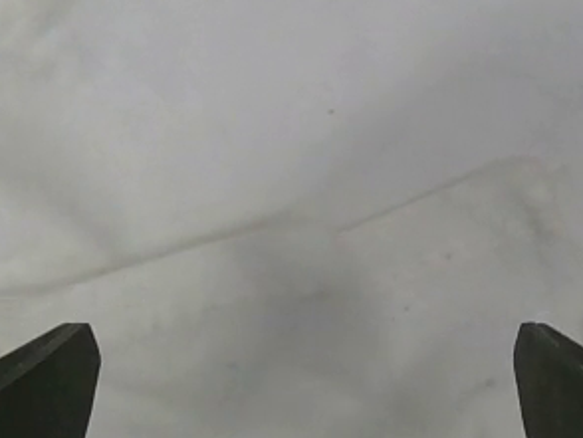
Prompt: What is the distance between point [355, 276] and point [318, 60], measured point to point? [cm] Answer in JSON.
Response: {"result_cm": 6.3}

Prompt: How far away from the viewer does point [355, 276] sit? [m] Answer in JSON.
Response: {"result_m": 0.222}

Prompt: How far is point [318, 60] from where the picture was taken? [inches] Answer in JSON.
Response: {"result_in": 8.9}

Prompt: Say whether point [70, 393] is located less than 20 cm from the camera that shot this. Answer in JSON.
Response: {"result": true}

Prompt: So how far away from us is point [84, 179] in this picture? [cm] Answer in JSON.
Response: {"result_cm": 23.1}

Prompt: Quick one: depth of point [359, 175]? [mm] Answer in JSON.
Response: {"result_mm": 223}

